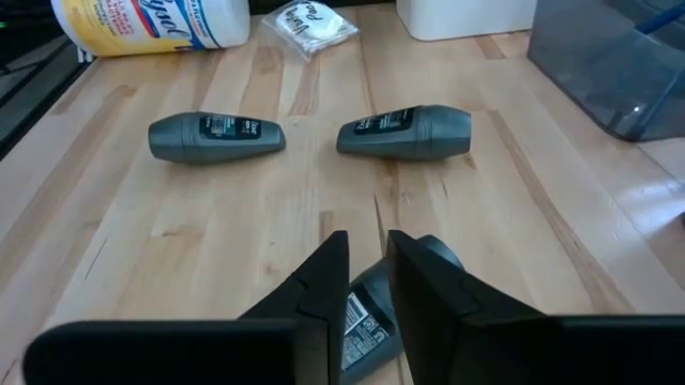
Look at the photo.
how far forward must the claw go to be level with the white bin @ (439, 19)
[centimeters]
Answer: 36.9 cm
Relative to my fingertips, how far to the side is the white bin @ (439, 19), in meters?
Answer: Right by 0.108 m
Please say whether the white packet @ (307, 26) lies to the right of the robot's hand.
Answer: No
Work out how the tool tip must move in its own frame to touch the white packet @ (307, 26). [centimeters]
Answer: Left by 5.2 cm, up by 9.4 cm, forward by 37.7 cm
